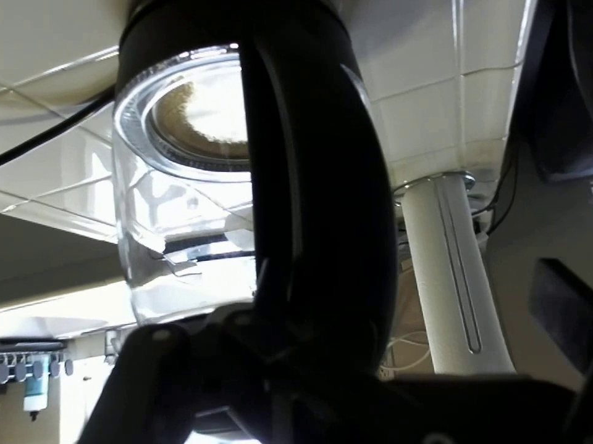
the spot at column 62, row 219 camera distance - 0.585 m.
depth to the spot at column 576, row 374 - 1.140 m.
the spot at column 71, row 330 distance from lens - 1.737 m.
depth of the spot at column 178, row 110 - 0.295 m.
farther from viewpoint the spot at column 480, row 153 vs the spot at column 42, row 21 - The spot at column 480, row 153.
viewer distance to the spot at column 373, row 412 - 0.075 m.
